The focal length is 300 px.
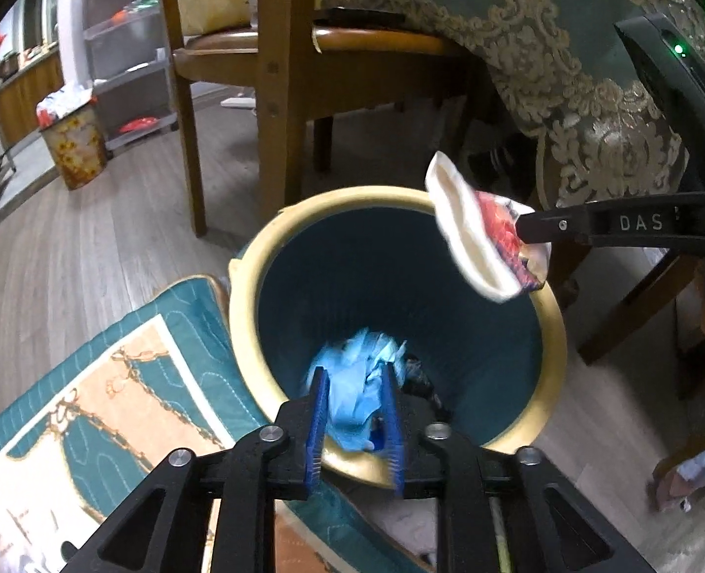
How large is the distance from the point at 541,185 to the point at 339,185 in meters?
0.55

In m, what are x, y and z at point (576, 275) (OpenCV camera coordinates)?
(0.597, -0.037, 0.648)

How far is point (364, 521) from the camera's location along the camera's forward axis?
14.8 centimetres

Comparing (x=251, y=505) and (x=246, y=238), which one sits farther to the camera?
(x=246, y=238)

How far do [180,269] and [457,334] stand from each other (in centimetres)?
51.4

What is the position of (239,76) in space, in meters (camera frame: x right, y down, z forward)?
(-0.108, -0.201, 0.222)

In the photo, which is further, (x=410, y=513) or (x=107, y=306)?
(x=107, y=306)

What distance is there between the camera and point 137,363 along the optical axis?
18.0cm

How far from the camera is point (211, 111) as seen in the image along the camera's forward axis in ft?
3.55

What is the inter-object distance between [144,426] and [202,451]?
0.05 m

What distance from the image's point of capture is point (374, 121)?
41.63 inches

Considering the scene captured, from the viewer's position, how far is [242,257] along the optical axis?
0.22m

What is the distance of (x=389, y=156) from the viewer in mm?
875

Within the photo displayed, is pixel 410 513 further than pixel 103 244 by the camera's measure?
No

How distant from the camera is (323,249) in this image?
0.933ft

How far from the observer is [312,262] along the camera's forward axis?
0.28m

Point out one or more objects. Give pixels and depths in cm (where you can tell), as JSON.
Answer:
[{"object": "brown wooden chair", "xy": [277, 74], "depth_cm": 19.4}, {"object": "crumpled blue plastic glove", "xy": [356, 394]}]

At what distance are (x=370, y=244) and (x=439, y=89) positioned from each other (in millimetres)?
234
